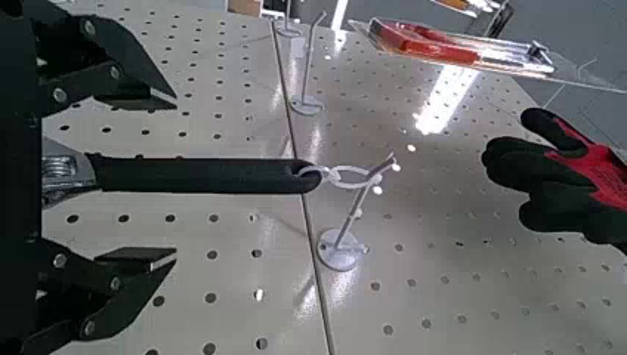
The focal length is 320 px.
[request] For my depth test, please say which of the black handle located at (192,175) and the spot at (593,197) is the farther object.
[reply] The spot at (593,197), I'd say.
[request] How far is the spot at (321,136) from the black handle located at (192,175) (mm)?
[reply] Around 193mm, point to point.
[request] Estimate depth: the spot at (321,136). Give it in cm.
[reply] That's 31.8cm.
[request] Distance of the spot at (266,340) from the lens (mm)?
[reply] I'd say 185mm.
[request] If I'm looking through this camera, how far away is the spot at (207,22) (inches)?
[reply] Close to 16.7in.
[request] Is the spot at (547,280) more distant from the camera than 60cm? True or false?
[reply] false
